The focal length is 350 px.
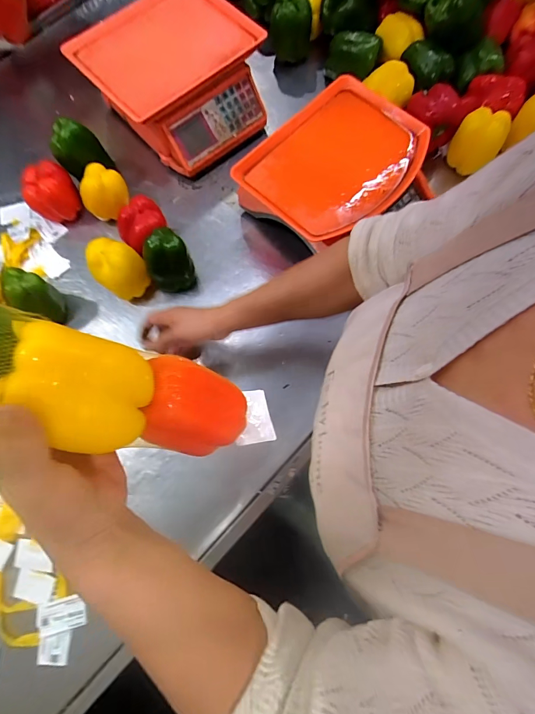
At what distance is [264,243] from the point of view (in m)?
0.66

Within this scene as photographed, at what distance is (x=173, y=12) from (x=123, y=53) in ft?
0.39

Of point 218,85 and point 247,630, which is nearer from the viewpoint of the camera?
point 247,630

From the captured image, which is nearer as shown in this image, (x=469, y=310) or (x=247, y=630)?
(x=469, y=310)

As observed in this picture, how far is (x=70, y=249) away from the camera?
25.89 inches

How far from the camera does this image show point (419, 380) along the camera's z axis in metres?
0.23

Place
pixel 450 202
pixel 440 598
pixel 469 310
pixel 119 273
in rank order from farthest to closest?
1. pixel 119 273
2. pixel 450 202
3. pixel 469 310
4. pixel 440 598

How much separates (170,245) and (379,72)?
1.669 feet

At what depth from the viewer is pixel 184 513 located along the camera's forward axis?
54.8 cm

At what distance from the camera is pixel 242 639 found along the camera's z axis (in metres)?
0.24

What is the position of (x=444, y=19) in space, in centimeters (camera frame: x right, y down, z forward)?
(31.2, -59.5, 61.2)

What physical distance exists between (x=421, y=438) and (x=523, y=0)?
936mm

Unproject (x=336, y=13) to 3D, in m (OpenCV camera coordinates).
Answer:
(0.132, -0.657, 0.664)

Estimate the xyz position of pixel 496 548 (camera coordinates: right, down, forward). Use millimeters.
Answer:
(103, 86, 156)

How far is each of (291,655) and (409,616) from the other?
0.11 m

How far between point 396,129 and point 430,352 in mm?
532

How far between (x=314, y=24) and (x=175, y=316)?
69.2 cm

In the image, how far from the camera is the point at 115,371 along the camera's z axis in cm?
24.0

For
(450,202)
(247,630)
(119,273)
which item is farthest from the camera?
(119,273)

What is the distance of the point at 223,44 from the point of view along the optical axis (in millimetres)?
675

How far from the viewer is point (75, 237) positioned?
664mm

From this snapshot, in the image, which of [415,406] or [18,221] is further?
[18,221]

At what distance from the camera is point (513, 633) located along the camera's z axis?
0.14 metres
